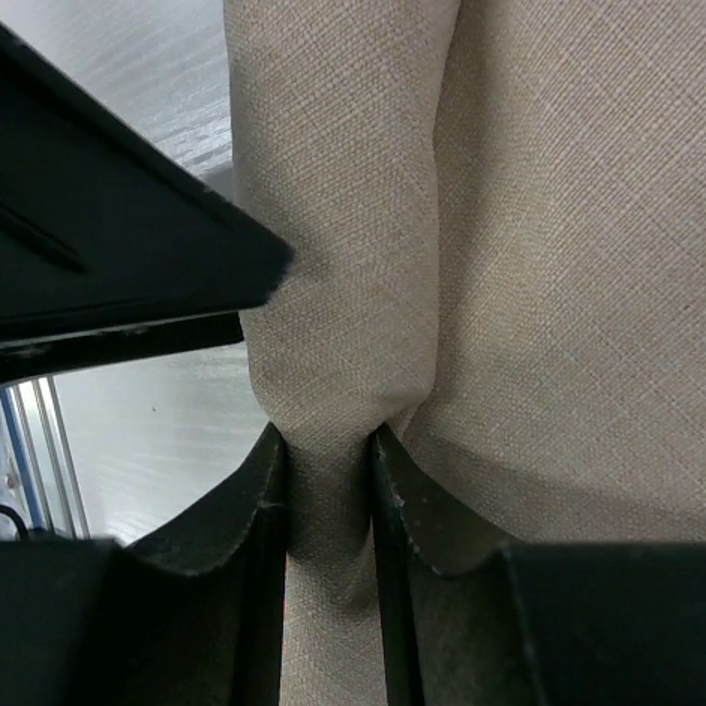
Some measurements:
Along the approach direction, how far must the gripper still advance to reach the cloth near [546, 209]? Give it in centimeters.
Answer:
about 1.4 cm
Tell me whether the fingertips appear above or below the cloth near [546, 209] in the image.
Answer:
below
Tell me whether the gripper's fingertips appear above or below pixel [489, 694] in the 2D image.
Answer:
above
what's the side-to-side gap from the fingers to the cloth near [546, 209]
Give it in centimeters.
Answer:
4.2 cm right
